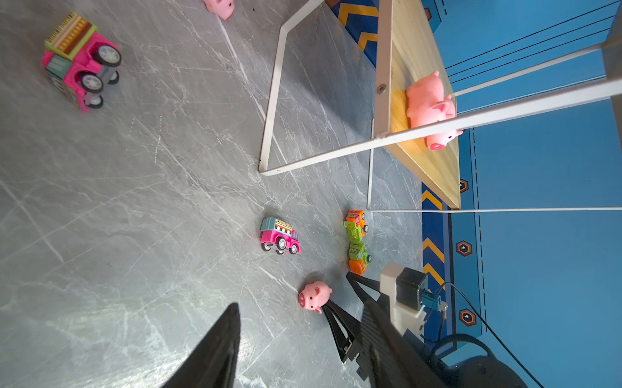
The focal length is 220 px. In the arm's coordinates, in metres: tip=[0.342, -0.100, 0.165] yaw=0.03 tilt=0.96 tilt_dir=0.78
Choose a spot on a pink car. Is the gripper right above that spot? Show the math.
Pink car: pixel (279, 236)
Spot straight below the gripper: (178, 265)
Offset right in the picture ≈ 0.096 m
Offset up in the picture ≈ 0.020 m
Picture right, in the arm's axes = (cos(yaw), sin(yaw)) = (cos(0.03), sin(0.03)) = (1.000, 0.030)
Picture up, in the arm's axes = (-sin(yaw), cos(yaw)) = (-0.030, 1.000)
Move = offset right × picture right + offset up × picture up = 0.096 × (1.000, 0.030) + 0.020 × (-0.030, 1.000) = (0.095, 0.023) m
Target = tip + move = (0.342, -0.100) + (0.095, 0.023) = (0.437, -0.077) m
Length of the move = √(0.095² + 0.023²) = 0.098 m
Lined up (within 0.02 m)? 0.098 ≥ 0.02, so no
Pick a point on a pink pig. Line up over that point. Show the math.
Pink pig: pixel (314, 296)
Spot straight below the gripper: (178, 265)
Offset right in the picture ≈ 0.169 m
Offset up in the picture ≈ -0.061 m
Picture right, in the arm's axes = (cos(yaw), sin(yaw)) = (cos(0.03), sin(0.03)) = (1.000, 0.030)
Picture up, in the arm's axes = (-sin(yaw), cos(yaw)) = (-0.030, 1.000)
Move = offset right × picture right + offset up × picture up = 0.169 × (1.000, 0.030) + (-0.061) × (-0.030, 1.000) = (0.171, -0.056) m
Target = tip + move = (0.342, -0.100) + (0.171, -0.056) = (0.513, -0.156) m
Length of the move = √(0.171² + (-0.056)²) = 0.180 m
Already lined up (within 0.02 m)? 0.180 ≥ 0.02, so no
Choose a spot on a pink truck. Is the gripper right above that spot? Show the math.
Pink truck: pixel (81, 59)
Spot straight below the gripper: (178, 265)
Offset right in the picture ≈ -0.076 m
Offset up in the picture ≈ 0.136 m
Picture right, in the arm's axes = (cos(yaw), sin(yaw)) = (cos(0.03), sin(0.03)) = (1.000, 0.030)
Picture up, in the arm's axes = (-sin(yaw), cos(yaw)) = (-0.030, 1.000)
Move = offset right × picture right + offset up × picture up = -0.076 × (1.000, 0.030) + 0.136 × (-0.030, 1.000) = (-0.080, 0.134) m
Target = tip + move = (0.342, -0.100) + (-0.080, 0.134) = (0.262, 0.034) m
Length of the move = √((-0.080)² + 0.134²) = 0.156 m
Lined up (within 0.02 m)? 0.156 ≥ 0.02, so no
